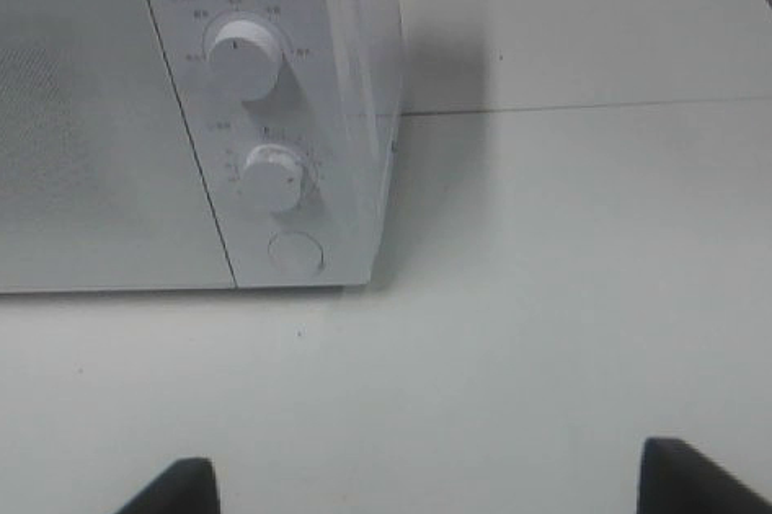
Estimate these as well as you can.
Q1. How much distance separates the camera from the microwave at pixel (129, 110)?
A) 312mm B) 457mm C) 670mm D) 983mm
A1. B

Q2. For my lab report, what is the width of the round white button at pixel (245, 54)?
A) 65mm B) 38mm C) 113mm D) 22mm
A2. B

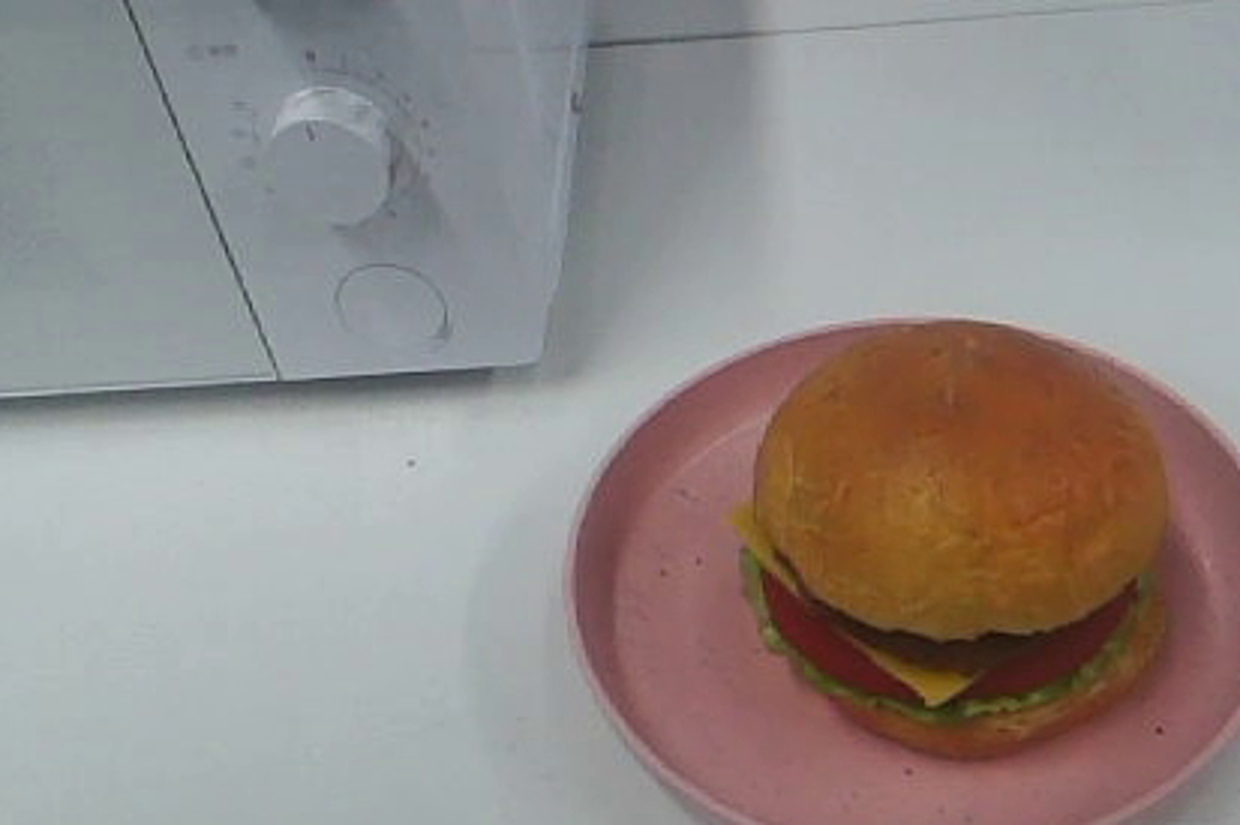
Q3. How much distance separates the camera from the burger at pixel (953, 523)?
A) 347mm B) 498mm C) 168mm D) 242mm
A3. A

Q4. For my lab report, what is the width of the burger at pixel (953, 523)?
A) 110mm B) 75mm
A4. A

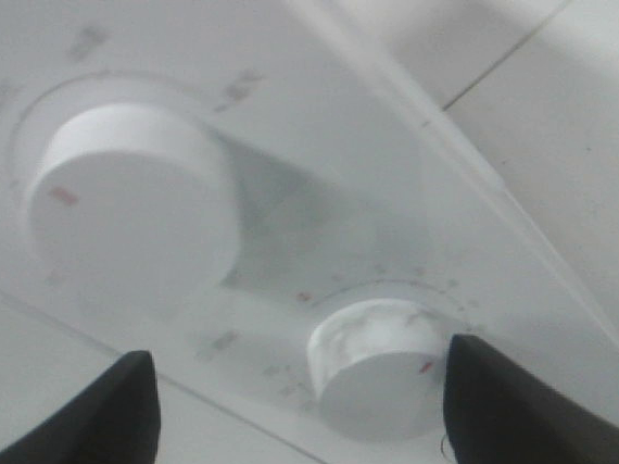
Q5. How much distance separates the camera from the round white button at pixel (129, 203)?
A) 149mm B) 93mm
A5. B

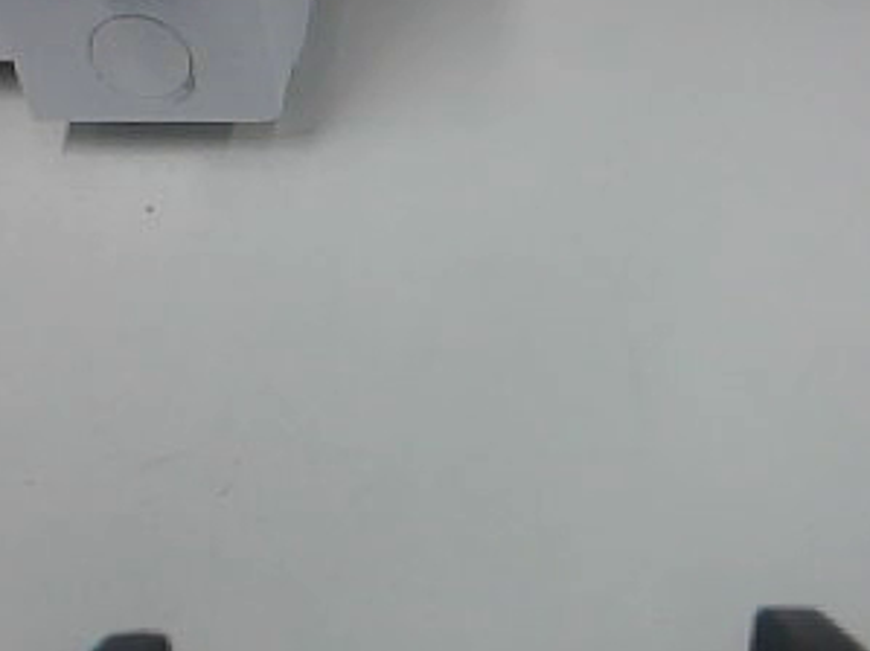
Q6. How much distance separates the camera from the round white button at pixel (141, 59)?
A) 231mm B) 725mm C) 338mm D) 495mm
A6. D

